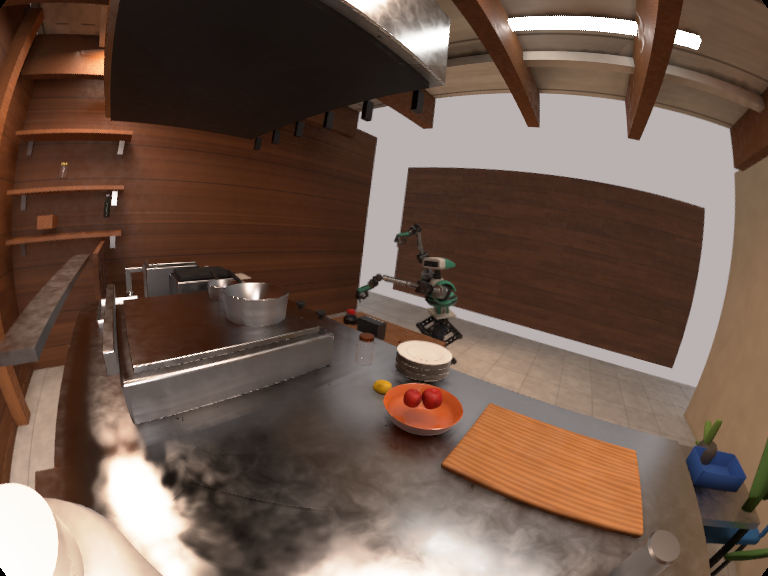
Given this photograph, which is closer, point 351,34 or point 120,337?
point 351,34

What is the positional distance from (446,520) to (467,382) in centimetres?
71.0

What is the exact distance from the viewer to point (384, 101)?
2294 millimetres

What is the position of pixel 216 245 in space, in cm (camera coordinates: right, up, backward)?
(-199.8, 50.7, -299.1)

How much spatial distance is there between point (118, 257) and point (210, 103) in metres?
2.163

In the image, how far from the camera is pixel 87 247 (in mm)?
1736

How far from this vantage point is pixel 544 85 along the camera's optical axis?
6.242 feet

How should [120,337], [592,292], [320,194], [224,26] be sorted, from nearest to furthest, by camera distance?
[224,26] → [120,337] → [320,194] → [592,292]

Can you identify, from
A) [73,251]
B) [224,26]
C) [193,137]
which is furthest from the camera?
[193,137]

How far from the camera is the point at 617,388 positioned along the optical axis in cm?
288.5

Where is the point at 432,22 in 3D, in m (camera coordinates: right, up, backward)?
(0.196, 1.072, -0.792)

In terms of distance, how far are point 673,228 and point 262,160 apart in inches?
275.83

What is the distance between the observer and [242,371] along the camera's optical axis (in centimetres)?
82.4

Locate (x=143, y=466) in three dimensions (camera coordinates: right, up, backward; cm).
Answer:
(-59.1, -43.9, -42.6)

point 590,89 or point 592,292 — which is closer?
point 590,89

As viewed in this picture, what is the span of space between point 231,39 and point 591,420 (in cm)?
191.5

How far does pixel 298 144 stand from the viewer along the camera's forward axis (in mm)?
3510

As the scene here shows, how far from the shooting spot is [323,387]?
992 mm

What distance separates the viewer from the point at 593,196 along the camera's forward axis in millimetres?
4319

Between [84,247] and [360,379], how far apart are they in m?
3.057

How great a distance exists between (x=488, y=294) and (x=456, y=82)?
4521mm

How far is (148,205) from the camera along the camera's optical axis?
86.97 inches

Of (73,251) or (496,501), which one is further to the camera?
(73,251)
